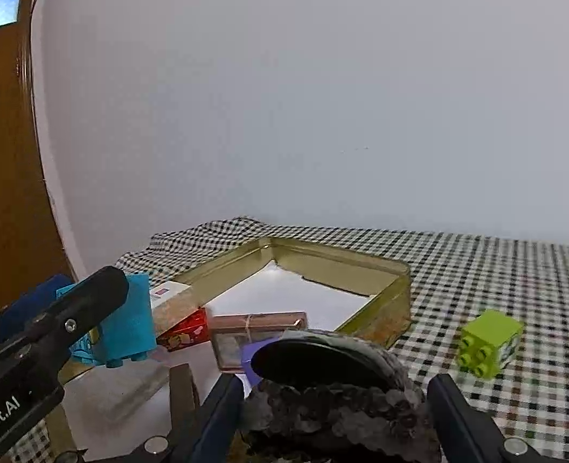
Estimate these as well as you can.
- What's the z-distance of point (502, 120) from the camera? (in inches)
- It's roughly 12.2 inches from the lens.
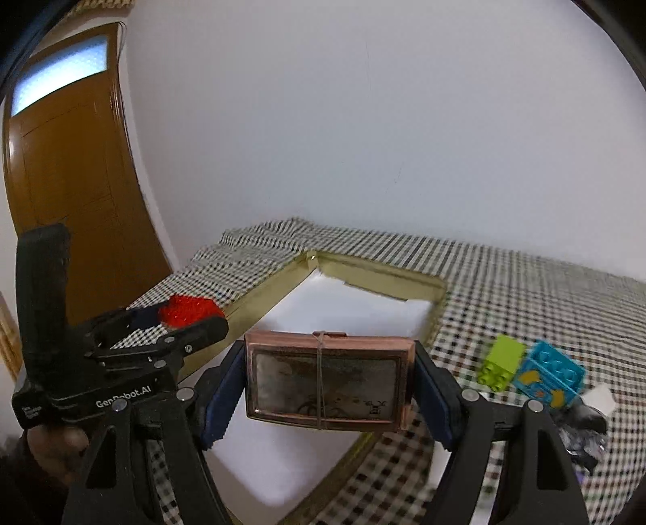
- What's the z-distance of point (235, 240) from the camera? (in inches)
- It's roughly 22.3 inches from the lens.
